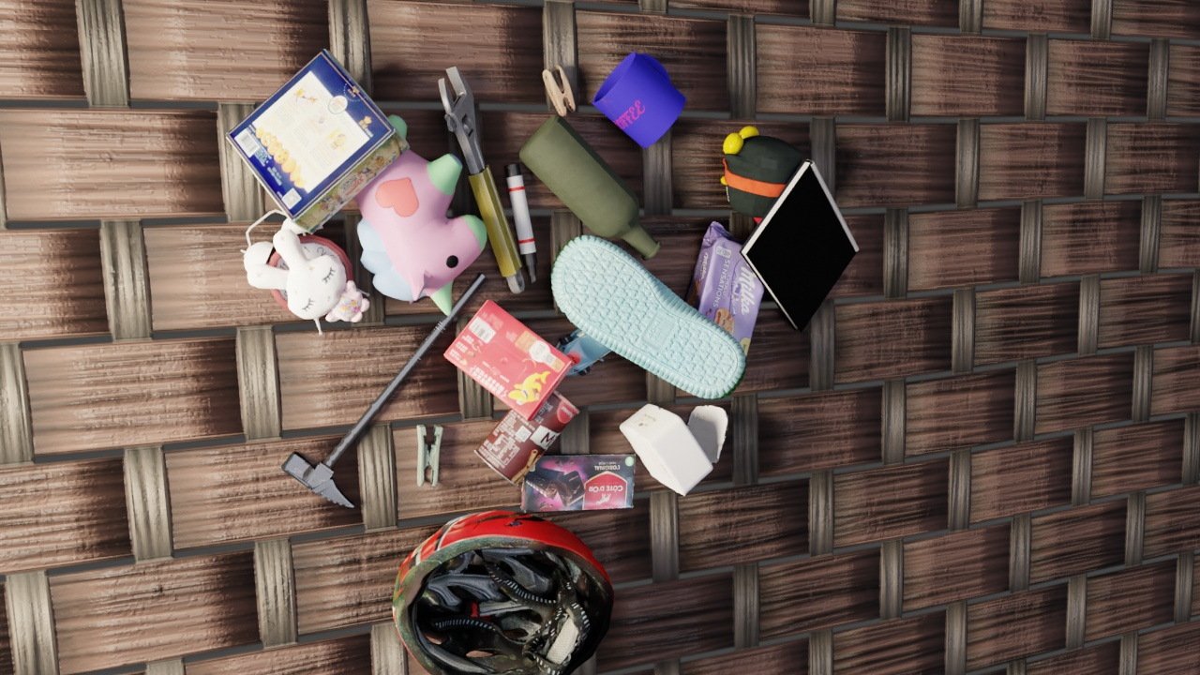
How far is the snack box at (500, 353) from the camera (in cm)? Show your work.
Edge pixels: (466, 325), (553, 392)
Physical size ≈ 13.2 cm
Apparent size = √((553 - 466)² + (392 - 325)²) = 110 px
Focal length ≈ 860 px
Distance = focal length · physical size / apparent size = 860 · 13.2 / 110 = 103.2 cm
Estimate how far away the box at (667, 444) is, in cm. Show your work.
Edge pixels: (619, 428), (727, 427)
Physical size ≈ 14.0 cm
Apparent size = √((727 - 619)² + (428 - 427)²) = 108 px
Distance = focal length · physical size / apparent size = 860 · 14.0 / 108 = 111.5 cm
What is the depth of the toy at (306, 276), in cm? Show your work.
Edge pixels: (249, 244), (360, 320)
Physical size ≈ 14.5 cm
Apparent size = √((360 - 249)² + (320 - 244)²) = 135 px
Distance = focal length · physical size / apparent size = 860 · 14.5 / 135 = 92.4 cm
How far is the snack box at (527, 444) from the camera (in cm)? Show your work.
Edge pixels: (557, 392), (493, 470)
Physical size ≈ 12.5 cm
Apparent size = √((557 - 493)² + (470 - 392)²) = 101 px
Distance = focal length · physical size / apparent size = 860 · 12.5 / 101 = 106.4 cm
